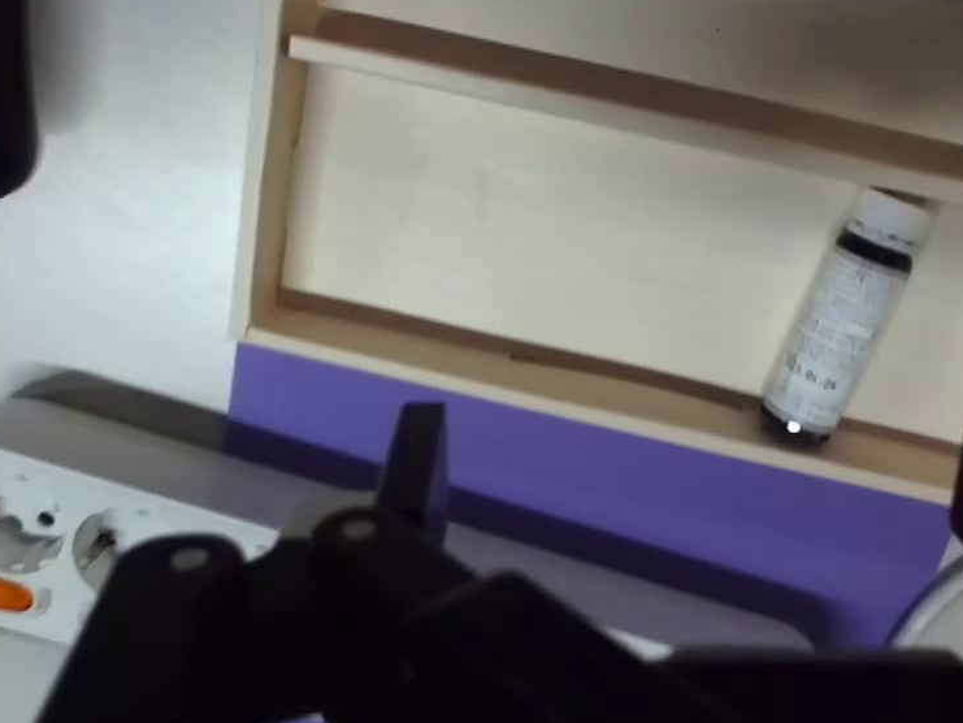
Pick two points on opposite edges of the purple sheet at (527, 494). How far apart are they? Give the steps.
True span ≈ 24.3 cm
Opposite edges: (272, 435), (921, 585)
Apparent span = sqrt((921 - 272)^2 + (585 - 435)^2) = 666 px
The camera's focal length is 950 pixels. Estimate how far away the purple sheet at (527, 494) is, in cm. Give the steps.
Depth = focal length * true span / apparent span = 950 * 24.3 / 666 = 34.7 cm
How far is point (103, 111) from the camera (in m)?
0.31
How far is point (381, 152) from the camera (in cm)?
30.4
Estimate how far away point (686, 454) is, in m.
0.34
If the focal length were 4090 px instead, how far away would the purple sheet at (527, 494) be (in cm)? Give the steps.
Depth = focal length * true span / apparent span = 4090 * 24.3 / 666 = 149.2 cm
